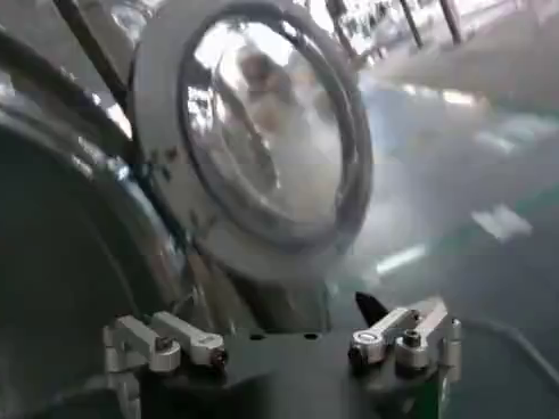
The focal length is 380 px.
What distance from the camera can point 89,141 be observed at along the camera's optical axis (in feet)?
1.47

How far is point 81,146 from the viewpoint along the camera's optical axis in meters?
0.44

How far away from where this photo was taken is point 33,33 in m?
0.43

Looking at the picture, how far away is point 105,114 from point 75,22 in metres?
0.19

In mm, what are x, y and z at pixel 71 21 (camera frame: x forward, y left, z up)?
(530, 302, 273)

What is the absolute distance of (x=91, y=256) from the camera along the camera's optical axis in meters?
0.64

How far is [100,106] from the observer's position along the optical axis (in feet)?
1.51

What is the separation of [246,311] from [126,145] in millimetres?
367

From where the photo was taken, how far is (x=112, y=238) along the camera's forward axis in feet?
1.99

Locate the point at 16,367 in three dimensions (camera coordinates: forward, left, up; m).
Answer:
(0.709, 0.520, -0.312)

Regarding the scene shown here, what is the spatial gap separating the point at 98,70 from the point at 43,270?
367mm

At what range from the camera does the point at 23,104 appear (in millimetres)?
377

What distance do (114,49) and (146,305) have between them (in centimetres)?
43.0

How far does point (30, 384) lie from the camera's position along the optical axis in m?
0.71

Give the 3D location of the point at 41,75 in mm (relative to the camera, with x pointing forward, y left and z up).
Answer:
(399, 261, 147)

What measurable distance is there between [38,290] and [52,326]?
74 mm

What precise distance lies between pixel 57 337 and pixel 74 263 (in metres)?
0.16

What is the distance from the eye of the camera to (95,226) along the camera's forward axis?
602mm
